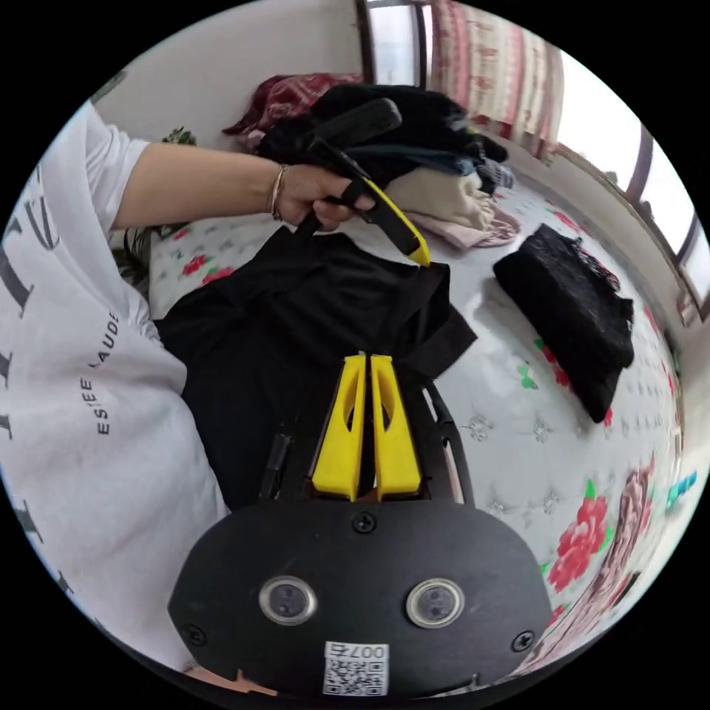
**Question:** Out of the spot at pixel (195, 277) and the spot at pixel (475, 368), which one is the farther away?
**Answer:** The spot at pixel (195, 277)

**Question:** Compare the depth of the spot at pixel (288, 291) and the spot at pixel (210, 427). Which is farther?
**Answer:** The spot at pixel (288, 291)

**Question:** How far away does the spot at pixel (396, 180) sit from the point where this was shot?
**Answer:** 16.2 in

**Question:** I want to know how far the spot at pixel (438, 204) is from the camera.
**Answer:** 15.7 in

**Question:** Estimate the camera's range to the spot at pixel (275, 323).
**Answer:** 13.0 in

